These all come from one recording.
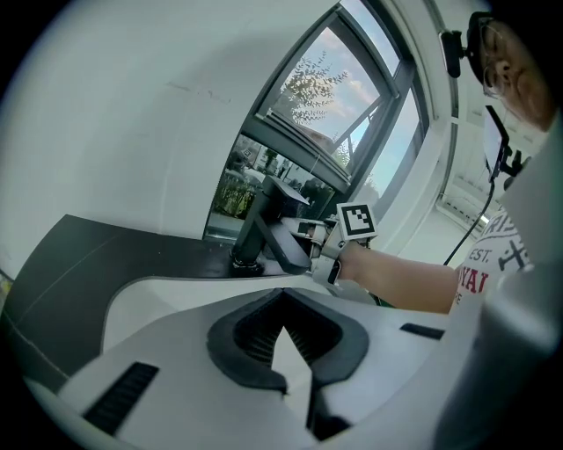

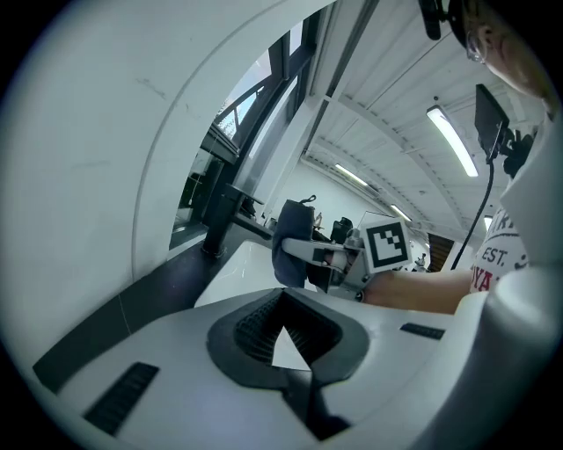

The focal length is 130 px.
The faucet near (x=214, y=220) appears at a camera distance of 303 mm.
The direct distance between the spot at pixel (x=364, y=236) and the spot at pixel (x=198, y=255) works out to 341 mm.
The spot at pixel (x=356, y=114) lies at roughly 1586 mm from the camera.
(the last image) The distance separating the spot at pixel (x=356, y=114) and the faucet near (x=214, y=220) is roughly 2550 mm.
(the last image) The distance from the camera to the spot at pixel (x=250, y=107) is 761 mm.
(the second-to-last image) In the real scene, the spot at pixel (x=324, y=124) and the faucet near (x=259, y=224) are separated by 694 mm, point to point.
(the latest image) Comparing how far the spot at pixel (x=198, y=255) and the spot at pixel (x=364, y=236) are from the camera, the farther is the spot at pixel (x=198, y=255).
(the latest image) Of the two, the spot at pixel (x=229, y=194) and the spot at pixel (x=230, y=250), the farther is the spot at pixel (x=230, y=250).
